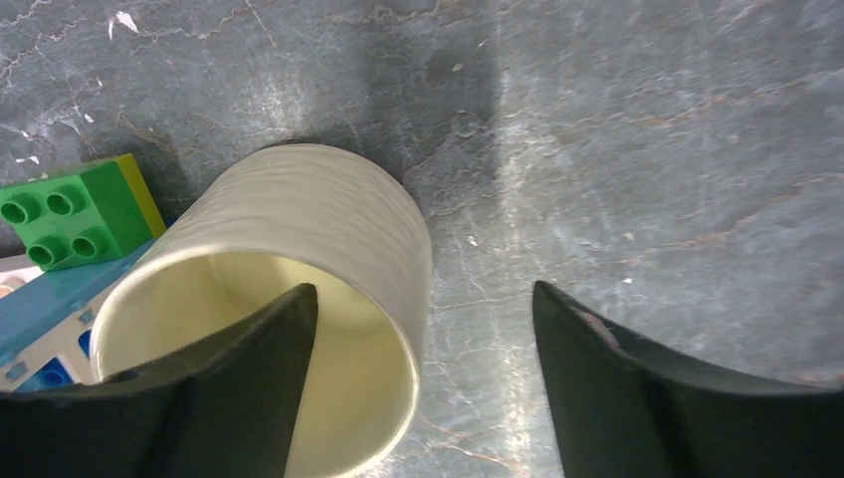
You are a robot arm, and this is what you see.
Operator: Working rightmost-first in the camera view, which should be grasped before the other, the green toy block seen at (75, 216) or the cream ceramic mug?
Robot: the cream ceramic mug
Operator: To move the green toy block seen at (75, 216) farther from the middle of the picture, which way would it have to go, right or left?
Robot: left
